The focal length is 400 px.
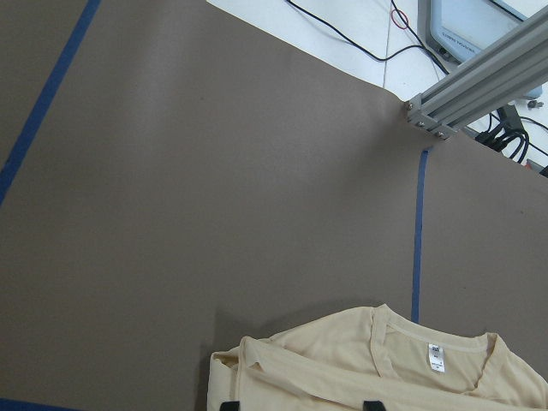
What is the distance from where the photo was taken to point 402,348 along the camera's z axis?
0.403 metres

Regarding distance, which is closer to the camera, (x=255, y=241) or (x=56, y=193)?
(x=56, y=193)

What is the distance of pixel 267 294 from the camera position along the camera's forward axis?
1.176 feet

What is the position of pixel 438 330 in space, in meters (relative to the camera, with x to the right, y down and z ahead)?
(0.178, 0.133, 0.431)

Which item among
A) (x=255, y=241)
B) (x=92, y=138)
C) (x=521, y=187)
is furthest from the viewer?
(x=521, y=187)

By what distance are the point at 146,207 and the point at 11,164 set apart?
103mm

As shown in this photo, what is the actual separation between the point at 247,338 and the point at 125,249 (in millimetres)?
123

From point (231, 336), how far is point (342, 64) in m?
0.474

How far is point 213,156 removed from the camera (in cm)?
37.5

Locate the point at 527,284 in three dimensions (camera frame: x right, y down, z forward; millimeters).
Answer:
(327, 100, 515)

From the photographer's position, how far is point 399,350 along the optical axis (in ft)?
1.314

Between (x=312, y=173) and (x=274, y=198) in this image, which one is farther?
(x=312, y=173)

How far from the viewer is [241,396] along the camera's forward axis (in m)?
0.320

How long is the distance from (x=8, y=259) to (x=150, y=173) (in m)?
0.123

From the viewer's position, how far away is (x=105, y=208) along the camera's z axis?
32.1cm

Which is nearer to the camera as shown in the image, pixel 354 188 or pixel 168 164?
pixel 168 164

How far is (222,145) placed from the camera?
1.254 ft

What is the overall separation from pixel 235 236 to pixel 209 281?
0.153 feet

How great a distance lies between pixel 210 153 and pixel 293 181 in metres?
0.089

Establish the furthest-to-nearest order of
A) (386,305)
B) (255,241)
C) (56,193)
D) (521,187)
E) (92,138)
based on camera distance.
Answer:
(521,187) > (386,305) > (255,241) > (92,138) > (56,193)

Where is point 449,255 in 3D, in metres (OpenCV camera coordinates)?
(0.207, 0.056, 0.470)

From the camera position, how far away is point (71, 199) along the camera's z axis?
312 mm

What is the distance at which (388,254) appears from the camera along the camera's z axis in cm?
43.1
